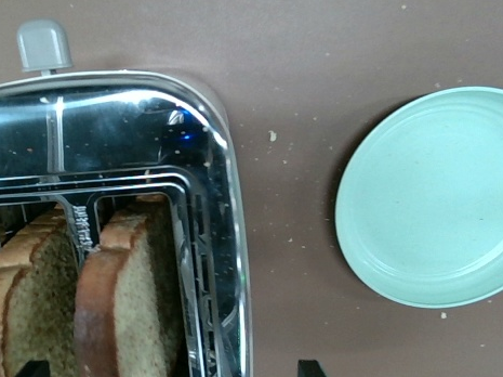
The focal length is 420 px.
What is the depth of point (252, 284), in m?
0.414
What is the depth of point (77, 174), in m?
0.193
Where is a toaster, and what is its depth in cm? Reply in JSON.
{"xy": [81, 143], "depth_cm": 18.9}
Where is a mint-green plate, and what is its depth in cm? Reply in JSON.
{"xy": [439, 208], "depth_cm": 37.9}
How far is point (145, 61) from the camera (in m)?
0.350
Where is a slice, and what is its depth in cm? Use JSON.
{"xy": [129, 316], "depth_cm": 18.9}
